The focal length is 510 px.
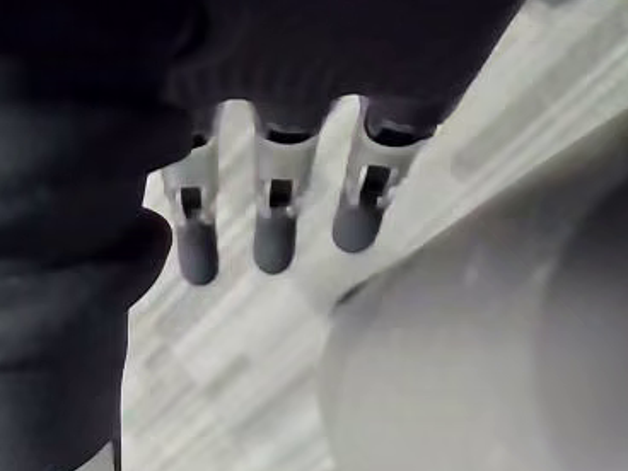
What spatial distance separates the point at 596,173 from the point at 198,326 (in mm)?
644

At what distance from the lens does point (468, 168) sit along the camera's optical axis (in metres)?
0.582

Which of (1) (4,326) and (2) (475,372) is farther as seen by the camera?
(2) (475,372)

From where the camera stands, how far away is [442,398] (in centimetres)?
11.2

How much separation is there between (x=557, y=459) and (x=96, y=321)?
65 millimetres

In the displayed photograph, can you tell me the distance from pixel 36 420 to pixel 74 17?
0.044 m

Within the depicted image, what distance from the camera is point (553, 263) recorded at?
0.379 ft

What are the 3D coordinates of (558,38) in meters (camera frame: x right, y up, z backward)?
(0.226, 0.180, -0.557)

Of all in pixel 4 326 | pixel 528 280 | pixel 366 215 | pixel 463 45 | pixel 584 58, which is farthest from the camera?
pixel 584 58

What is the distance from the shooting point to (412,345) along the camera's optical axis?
0.135m

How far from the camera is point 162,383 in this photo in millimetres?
734

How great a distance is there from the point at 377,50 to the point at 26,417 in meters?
0.069

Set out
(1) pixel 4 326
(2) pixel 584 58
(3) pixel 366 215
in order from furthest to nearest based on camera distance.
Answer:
(2) pixel 584 58 → (3) pixel 366 215 → (1) pixel 4 326

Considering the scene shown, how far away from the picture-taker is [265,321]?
2.194ft

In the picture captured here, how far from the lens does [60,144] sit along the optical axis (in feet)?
0.158

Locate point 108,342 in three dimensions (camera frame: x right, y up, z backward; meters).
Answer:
(-0.026, -0.013, -0.063)

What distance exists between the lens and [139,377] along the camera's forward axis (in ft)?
2.464

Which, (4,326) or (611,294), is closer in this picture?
(4,326)

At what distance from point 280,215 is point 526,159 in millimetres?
446

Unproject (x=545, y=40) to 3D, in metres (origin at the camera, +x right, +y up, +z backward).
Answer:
(0.215, 0.181, -0.562)

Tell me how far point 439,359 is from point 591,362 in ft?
0.153

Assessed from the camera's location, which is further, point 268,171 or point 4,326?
point 268,171

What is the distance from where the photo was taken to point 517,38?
22.47 inches
